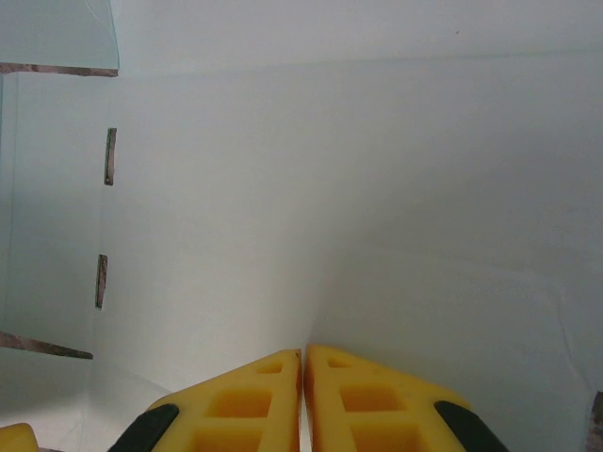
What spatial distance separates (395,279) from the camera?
0.282ft

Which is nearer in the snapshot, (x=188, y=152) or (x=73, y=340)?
(x=188, y=152)

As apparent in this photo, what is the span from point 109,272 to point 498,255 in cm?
12.3

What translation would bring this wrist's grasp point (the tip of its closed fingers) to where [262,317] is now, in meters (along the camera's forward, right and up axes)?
(0.009, -0.012, 0.010)

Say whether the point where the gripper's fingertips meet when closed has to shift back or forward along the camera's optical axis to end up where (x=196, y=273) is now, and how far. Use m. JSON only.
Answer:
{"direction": "forward", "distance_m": 0.019}

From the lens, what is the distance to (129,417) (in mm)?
127

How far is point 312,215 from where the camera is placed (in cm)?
9.5

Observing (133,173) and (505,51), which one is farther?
(133,173)

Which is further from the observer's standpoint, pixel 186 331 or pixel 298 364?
pixel 186 331

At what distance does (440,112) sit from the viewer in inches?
3.18

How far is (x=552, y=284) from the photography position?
72 millimetres

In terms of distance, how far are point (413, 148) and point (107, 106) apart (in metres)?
0.107

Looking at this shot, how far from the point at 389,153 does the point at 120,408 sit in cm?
12.6

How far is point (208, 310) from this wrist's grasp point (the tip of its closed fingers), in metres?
0.036

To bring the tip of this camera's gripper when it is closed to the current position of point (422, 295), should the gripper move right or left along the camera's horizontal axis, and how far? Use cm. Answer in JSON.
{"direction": "right", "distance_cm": 2.6}

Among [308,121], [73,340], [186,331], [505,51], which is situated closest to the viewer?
[505,51]

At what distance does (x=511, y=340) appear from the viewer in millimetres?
76

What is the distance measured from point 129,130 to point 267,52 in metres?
0.057

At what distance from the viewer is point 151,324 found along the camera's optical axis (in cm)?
12.2

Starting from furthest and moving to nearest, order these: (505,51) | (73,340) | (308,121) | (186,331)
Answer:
(73,340) > (186,331) > (308,121) > (505,51)

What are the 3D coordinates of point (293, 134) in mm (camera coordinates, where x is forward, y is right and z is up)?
(97, -2, 24)

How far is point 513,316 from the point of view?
0.247ft

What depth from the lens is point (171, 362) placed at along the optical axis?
0.118m

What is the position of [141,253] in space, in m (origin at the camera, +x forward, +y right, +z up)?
(0.123, -0.054, -0.009)

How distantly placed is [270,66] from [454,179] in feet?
0.187

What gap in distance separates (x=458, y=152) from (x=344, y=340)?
0.052 meters

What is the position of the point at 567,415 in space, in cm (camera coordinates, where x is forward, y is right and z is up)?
(7.2, 5.2, -3.7)
